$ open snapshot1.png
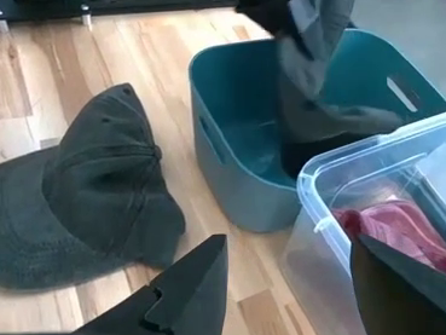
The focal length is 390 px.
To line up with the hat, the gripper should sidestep left.
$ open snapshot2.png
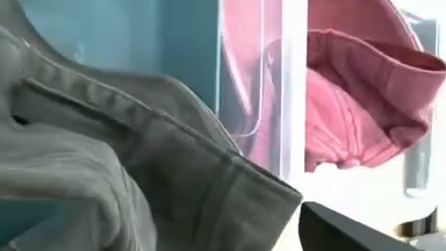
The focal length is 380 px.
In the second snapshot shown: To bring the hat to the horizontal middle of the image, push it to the left.
